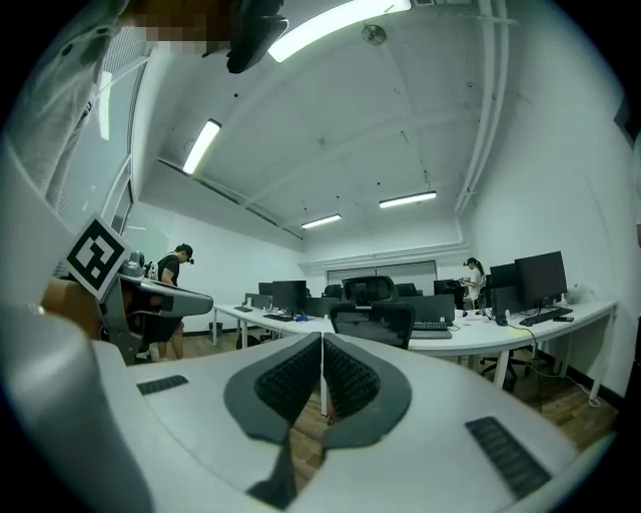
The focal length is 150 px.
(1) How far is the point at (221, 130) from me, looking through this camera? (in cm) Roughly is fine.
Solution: 185 centimetres
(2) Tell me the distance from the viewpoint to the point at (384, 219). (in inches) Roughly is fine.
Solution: 173 inches
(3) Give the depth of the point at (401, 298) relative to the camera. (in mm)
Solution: 1402 millimetres
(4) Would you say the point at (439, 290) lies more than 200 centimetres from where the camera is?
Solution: Yes
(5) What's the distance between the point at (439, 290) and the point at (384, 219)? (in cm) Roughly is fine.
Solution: 251 centimetres
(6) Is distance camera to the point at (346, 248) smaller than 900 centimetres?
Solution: Yes
